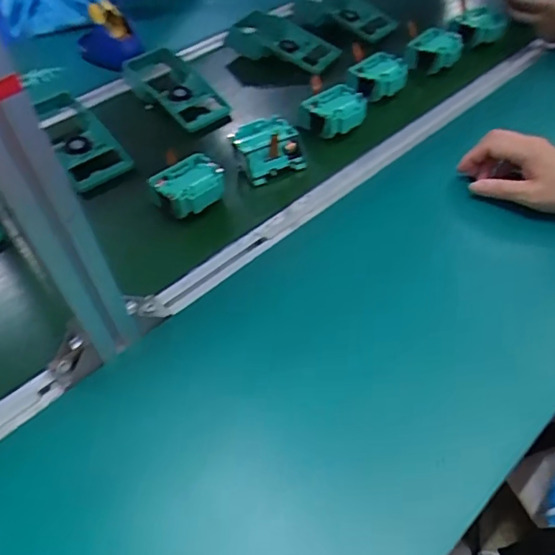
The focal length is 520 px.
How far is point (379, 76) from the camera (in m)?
0.729
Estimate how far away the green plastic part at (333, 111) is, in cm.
70.2
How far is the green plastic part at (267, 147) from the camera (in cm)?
67.8
